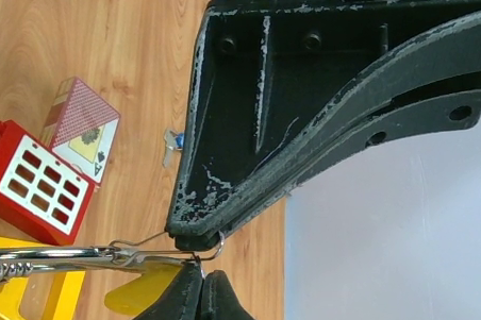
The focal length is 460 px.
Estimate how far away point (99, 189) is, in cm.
47.3
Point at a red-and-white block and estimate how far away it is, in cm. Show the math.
Position in the image: (25, 185)
Edge pixels: (7, 221), (49, 150)
Size in the image = sqrt((49 - 7)**2 + (221 - 150)**2) = 82 px
Physical size ~ 6.7 cm
Depth = focal length * physical size / size in the image = 460 * 6.7 / 82 = 37.6 cm
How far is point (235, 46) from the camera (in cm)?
16.0
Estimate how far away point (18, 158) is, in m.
0.360
